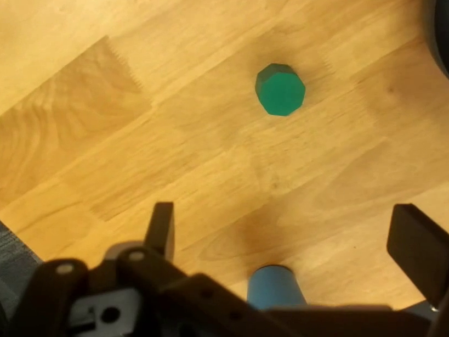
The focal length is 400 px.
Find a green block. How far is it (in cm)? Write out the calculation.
Position in the image: (280, 87)
Edges: (260, 102), (298, 76)
Size in pixels = √((298 − 260)² + (102 − 76)²) = 46 px
Actual size ≈ 3.7 cm
Distance = focal length × actual size ÷ size in pixels = 400 × 3.7 ÷ 46 = 32.2 cm
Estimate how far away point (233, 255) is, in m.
0.472
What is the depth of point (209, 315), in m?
0.084
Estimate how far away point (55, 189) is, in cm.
43.9
